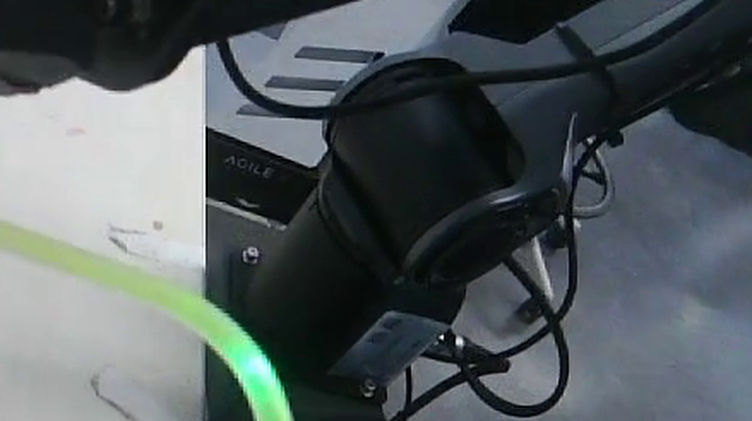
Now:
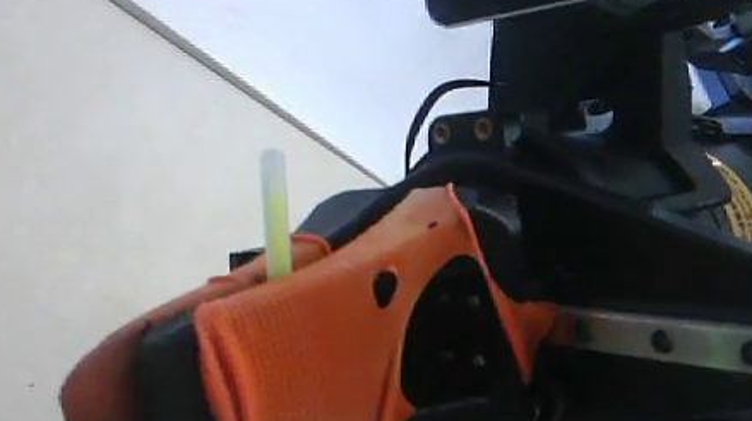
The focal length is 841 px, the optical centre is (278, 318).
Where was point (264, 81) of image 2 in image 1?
out of view
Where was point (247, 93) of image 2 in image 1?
out of view
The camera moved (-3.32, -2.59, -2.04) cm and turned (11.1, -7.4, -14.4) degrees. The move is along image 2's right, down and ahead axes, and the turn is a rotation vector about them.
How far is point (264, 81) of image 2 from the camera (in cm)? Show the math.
In image 1: out of view, so can't triangulate
Depth by eye ≈ 74.3 cm
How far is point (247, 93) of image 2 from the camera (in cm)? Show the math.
In image 1: out of view, so can't triangulate
Depth by eye ≈ 71.8 cm
